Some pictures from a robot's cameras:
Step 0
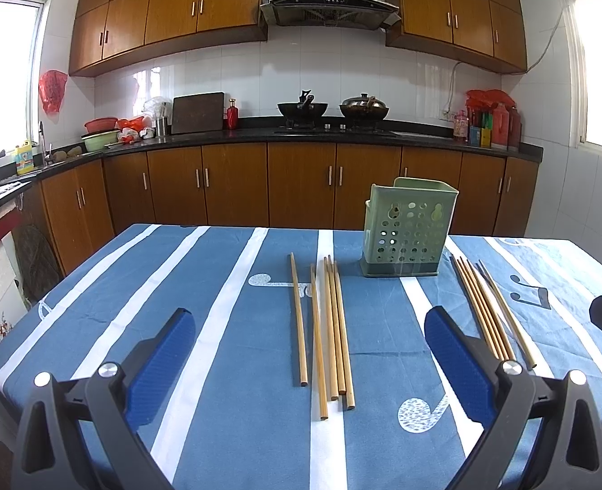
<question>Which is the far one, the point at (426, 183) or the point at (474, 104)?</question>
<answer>point at (474, 104)</answer>
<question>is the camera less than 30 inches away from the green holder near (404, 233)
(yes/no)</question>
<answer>yes</answer>
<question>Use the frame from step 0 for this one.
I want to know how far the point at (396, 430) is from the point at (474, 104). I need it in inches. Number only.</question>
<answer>91.9</answer>
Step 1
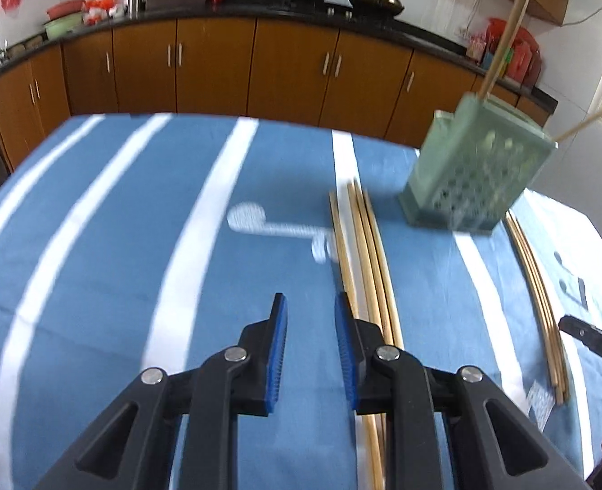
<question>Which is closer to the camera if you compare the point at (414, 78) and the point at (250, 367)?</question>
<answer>point at (250, 367)</answer>
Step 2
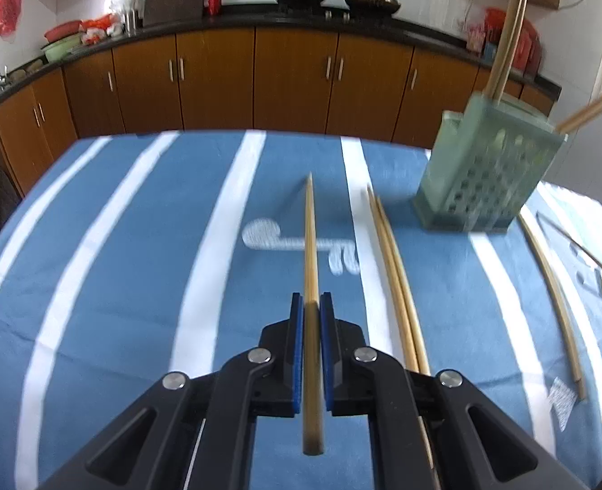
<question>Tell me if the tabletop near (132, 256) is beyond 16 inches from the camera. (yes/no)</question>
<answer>no</answer>
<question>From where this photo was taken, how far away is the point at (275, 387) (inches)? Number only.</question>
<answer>2.8</answer>
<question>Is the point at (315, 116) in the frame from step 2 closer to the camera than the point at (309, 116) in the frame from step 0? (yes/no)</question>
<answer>yes</answer>
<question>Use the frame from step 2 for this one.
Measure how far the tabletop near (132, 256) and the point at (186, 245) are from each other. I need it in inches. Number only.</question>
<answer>2.0</answer>
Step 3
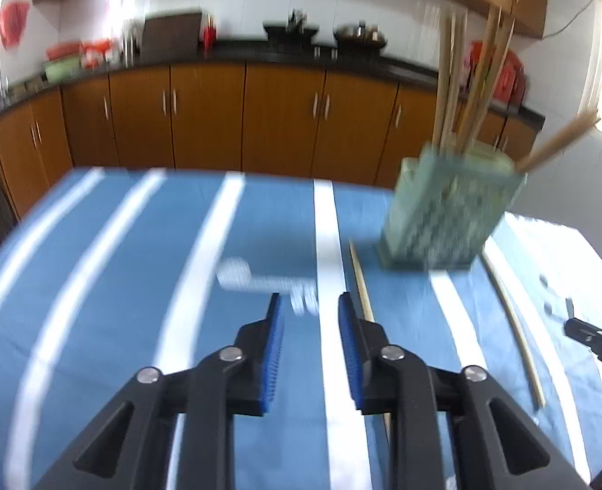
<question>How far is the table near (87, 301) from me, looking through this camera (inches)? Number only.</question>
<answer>8.3</answer>
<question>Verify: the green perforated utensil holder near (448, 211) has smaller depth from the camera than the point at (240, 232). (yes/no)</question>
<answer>yes</answer>
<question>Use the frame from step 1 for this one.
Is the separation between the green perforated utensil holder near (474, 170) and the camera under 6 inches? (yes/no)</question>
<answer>no</answer>
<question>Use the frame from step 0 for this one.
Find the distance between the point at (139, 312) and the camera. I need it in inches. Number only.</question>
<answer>12.8</answer>
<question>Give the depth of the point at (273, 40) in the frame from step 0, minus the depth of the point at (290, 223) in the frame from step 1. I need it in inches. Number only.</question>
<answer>54.9</answer>
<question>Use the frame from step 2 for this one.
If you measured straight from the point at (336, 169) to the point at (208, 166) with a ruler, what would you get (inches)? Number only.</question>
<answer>6.0</answer>
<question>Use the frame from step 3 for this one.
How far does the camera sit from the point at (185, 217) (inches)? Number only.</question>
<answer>12.8</answer>
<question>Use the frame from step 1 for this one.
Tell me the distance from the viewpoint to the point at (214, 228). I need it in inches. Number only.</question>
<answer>8.8</answer>
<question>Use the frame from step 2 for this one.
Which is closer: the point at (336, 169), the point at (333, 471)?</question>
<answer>point at (333, 471)</answer>
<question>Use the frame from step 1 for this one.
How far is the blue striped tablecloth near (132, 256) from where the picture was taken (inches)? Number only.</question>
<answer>7.5</answer>
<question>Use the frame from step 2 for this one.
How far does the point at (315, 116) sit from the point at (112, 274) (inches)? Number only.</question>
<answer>52.3</answer>
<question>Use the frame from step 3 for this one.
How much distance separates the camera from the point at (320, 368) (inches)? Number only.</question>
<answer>8.1</answer>
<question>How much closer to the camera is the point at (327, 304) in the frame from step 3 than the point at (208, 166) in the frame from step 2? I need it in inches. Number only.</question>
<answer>1.8</answer>
